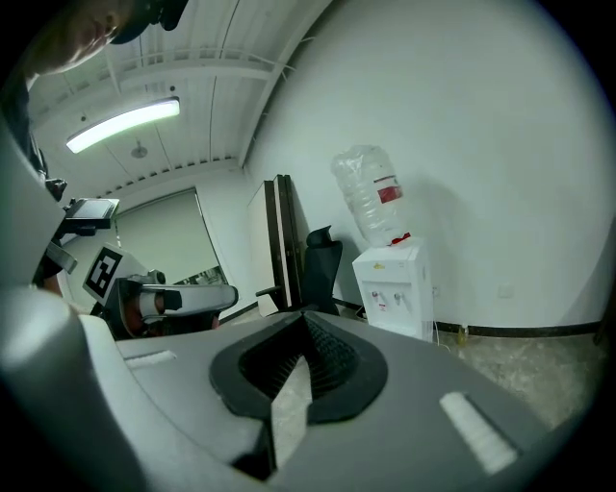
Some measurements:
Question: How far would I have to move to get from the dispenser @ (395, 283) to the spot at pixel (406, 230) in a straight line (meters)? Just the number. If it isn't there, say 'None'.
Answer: 0.23

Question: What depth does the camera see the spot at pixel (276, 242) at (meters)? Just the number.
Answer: 1.49

